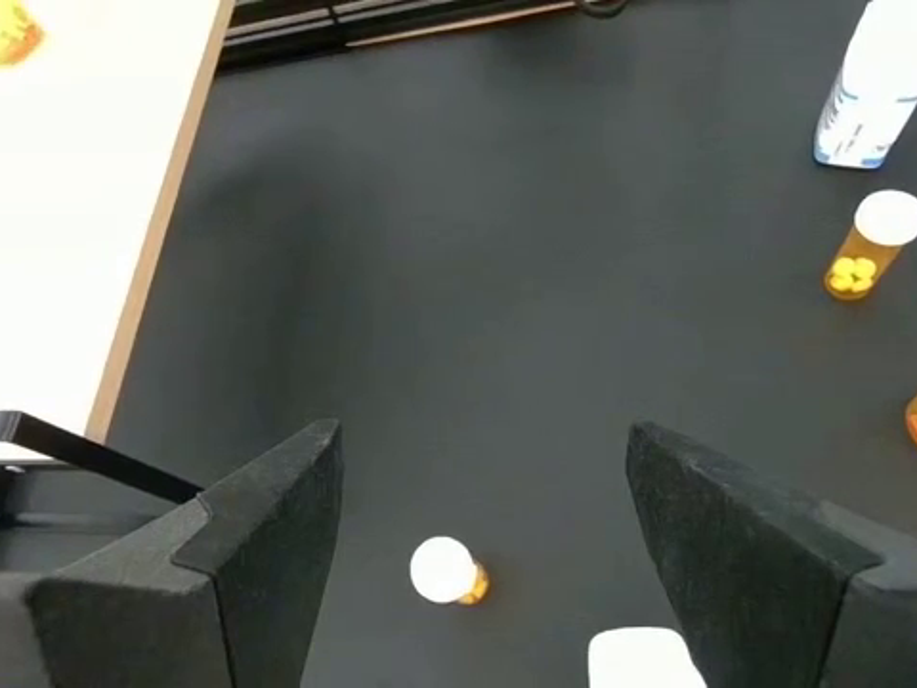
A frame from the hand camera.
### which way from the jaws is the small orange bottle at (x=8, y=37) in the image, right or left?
Left.

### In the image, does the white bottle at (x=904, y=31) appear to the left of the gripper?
No.

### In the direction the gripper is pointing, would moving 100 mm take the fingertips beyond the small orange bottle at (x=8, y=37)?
No.

